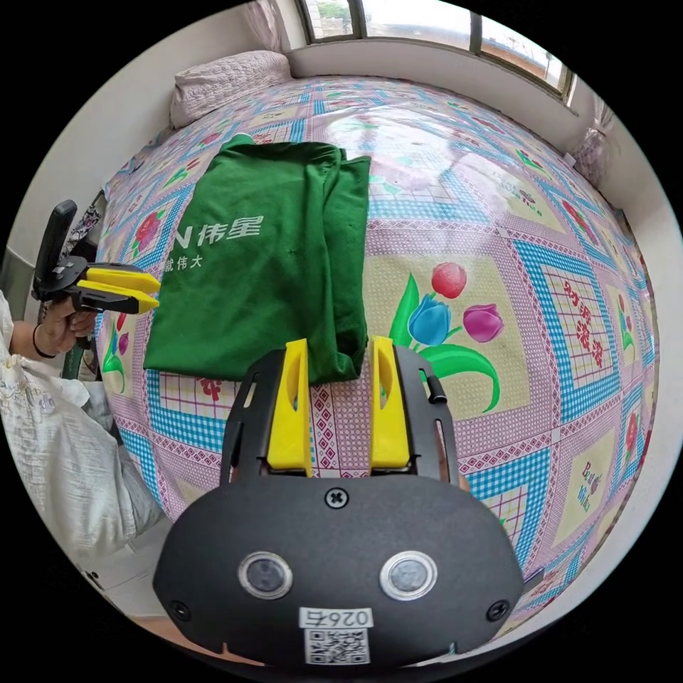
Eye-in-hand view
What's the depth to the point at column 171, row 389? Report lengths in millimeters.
roughly 213 millimetres
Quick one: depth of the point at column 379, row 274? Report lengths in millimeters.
roughly 223 millimetres
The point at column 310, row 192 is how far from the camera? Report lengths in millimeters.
roughly 219 millimetres
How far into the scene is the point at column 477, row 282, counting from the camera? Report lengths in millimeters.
roughly 206 millimetres
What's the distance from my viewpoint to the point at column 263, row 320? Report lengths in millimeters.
roughly 207 millimetres
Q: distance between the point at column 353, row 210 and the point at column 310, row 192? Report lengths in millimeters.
roughly 64 millimetres
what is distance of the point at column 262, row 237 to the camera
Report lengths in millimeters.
roughly 218 millimetres
